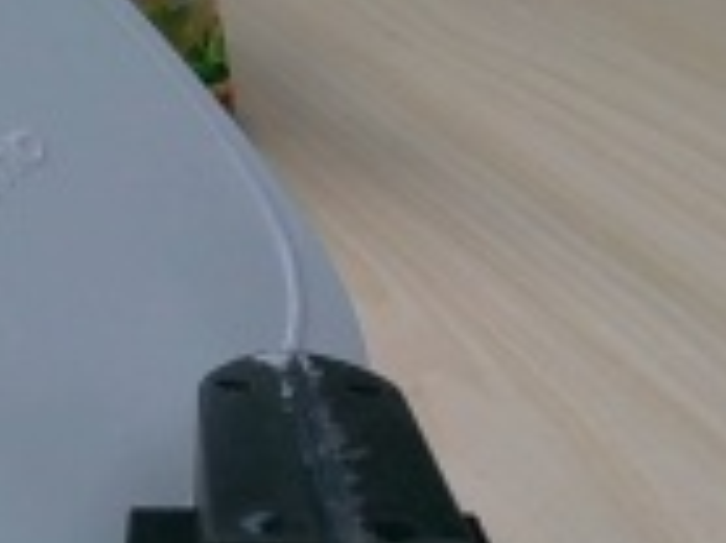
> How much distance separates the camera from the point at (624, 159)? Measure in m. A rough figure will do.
Maybe 0.35 metres.
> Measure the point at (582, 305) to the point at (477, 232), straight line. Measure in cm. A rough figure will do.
4 centimetres or so.
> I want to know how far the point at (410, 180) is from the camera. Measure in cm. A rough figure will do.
About 35 centimetres.
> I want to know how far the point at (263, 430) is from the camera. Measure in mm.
That's 94 millimetres.
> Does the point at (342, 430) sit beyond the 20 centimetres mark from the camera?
No
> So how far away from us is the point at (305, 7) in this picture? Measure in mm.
439 millimetres from the camera.
